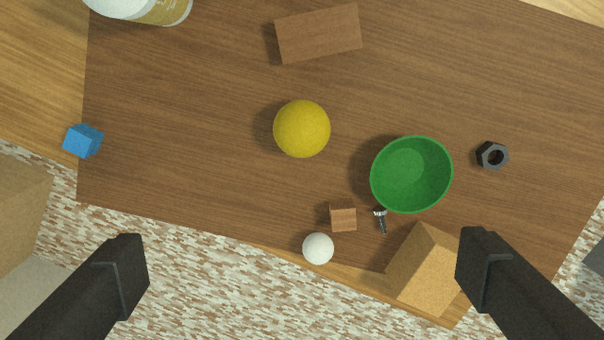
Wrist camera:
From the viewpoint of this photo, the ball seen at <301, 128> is thirty-seven centimetres away.
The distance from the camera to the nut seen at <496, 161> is forty-four centimetres.
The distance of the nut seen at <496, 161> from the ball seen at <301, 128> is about twenty-six centimetres.
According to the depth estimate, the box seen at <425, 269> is forty-three centimetres from the camera.
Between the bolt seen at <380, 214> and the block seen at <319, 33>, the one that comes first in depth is the block.
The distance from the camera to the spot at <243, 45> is forty centimetres.
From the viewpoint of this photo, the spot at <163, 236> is one hundred forty-three centimetres away.
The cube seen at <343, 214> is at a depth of forty-four centimetres.
